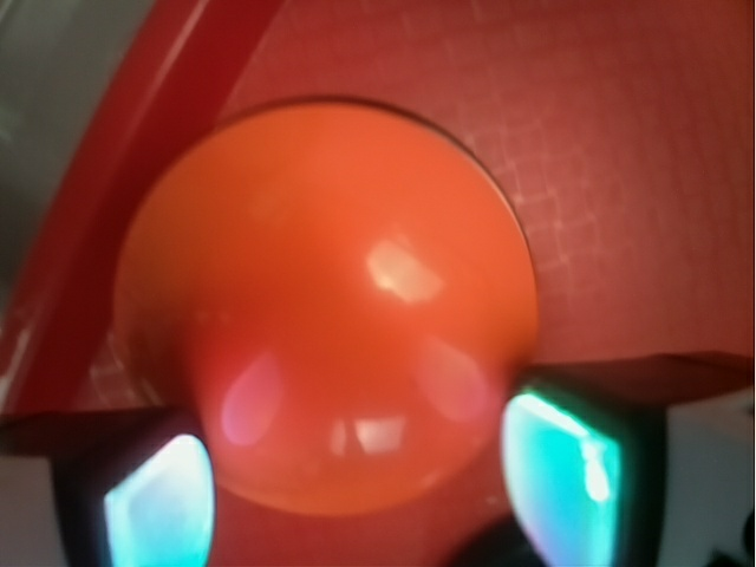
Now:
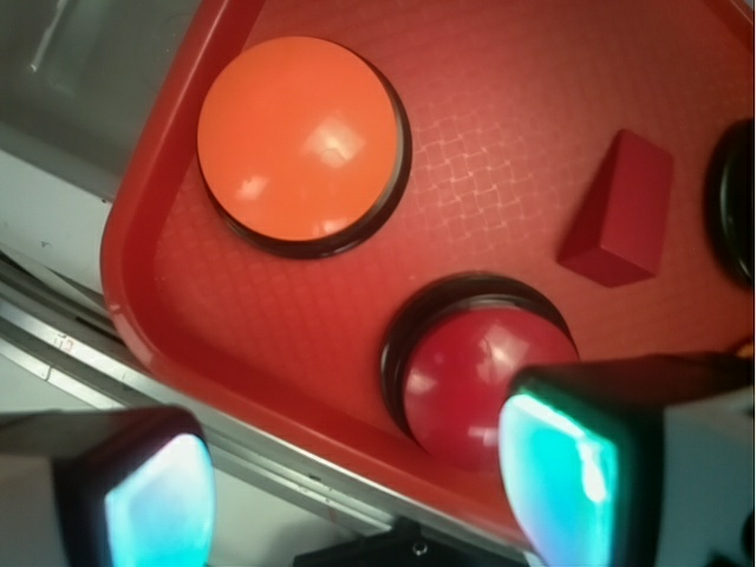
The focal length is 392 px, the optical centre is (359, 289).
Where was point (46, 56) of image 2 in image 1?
out of view
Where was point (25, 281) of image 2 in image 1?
out of view
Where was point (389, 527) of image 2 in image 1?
out of view
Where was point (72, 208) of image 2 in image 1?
out of view
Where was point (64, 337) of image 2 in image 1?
out of view
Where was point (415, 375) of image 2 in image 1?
out of view
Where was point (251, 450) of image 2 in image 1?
out of view
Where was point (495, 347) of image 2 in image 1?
out of view
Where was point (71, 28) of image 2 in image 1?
out of view
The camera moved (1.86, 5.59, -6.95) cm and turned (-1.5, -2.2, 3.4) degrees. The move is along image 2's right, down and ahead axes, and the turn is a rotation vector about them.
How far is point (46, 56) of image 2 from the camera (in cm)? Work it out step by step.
In image 1: out of view, so can't triangulate
Depth ~ 20.1 cm
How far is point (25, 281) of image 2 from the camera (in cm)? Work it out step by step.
In image 1: out of view, so can't triangulate
Depth ~ 17.7 cm
